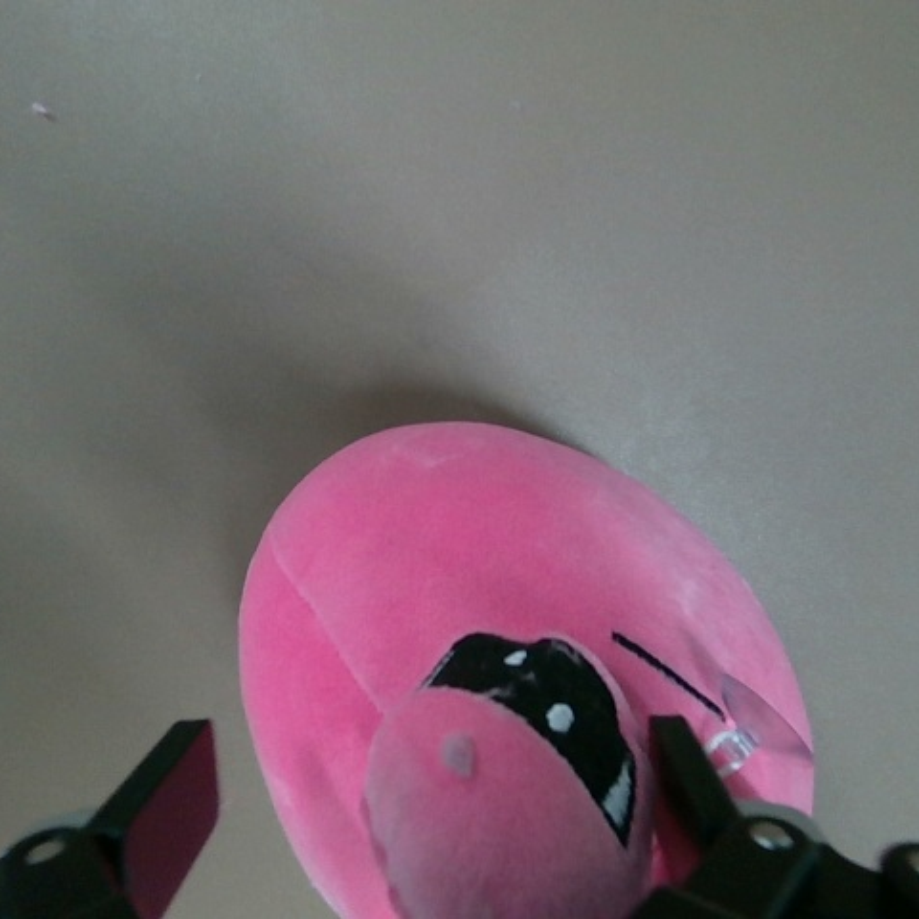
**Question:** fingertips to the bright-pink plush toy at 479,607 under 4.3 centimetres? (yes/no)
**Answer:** yes

